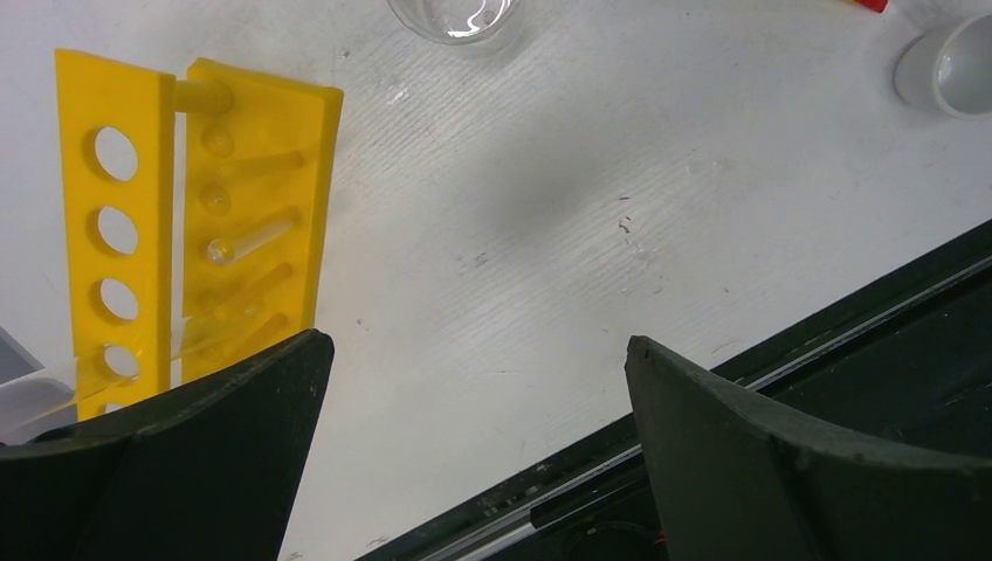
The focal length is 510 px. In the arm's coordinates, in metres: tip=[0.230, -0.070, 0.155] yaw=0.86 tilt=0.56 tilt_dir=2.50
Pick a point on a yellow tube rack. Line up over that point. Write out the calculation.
Yellow tube rack: at (199, 222)
Going straight down, the gripper lands at: (498, 232)
Offset right in the picture ≈ -0.167 m
Offset up in the picture ≈ 0.007 m
Picture right, in the arm's axes = (cos(yaw), sin(yaw)) = (cos(0.86), sin(0.86)) = (0.652, 0.758)
Picture up, in the arm's axes = (-sin(yaw), cos(yaw)) = (-0.758, 0.652)
Move = offset right × picture right + offset up × picture up = -0.167 × (0.652, 0.758) + 0.007 × (-0.758, 0.652) = (-0.114, -0.122) m
Goal = tip + move = (0.230, -0.070) + (-0.114, -0.122) = (0.116, -0.192) m
Distance to move = √((-0.114)² + (-0.122)²) = 0.167 m
Lined up already (within 0.02 m)? 0.167 ≥ 0.02, so no
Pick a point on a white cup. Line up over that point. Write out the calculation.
White cup: at (953, 73)
Going straight down, the gripper lands at: (498, 232)
Offset right in the picture ≈ 0.220 m
Offset up in the picture ≈ 0.085 m
Picture right, in the arm's axes = (cos(yaw), sin(yaw)) = (cos(0.86), sin(0.86)) = (0.652, 0.758)
Picture up, in the arm's axes = (-sin(yaw), cos(yaw)) = (-0.758, 0.652)
Move = offset right × picture right + offset up × picture up = 0.220 × (0.652, 0.758) + 0.085 × (-0.758, 0.652) = (0.079, 0.222) m
Goal = tip + move = (0.230, -0.070) + (0.079, 0.222) = (0.309, 0.152) m
Distance to move = √(0.079² + 0.222²) = 0.236 m
Lined up already (within 0.02 m)? 0.236 ≥ 0.02, so no
